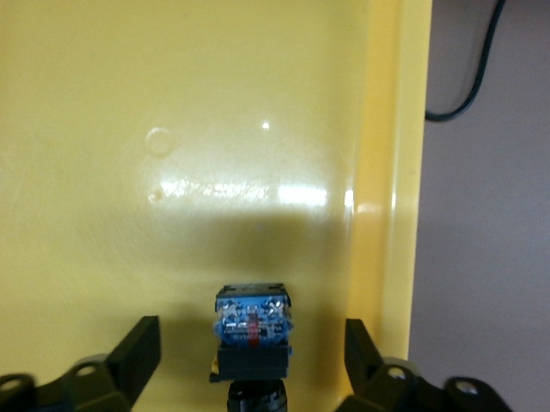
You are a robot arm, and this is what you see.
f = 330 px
Camera view: the yellow tray at <216, 129> left or right of the gripper? Answer: left
Estimate the distance from the fingertips to the button at <252, 331>. (in centimeters) Leave out the unit. Answer: 1.0
How far ahead of the fingertips is the yellow tray at <216, 129>, measured along the gripper's pointing direction (centimeters)? Leave out the unit. Answer: 3.0
image from the wrist: is it up or down to get on the yellow tray at <216, 129> Answer: up
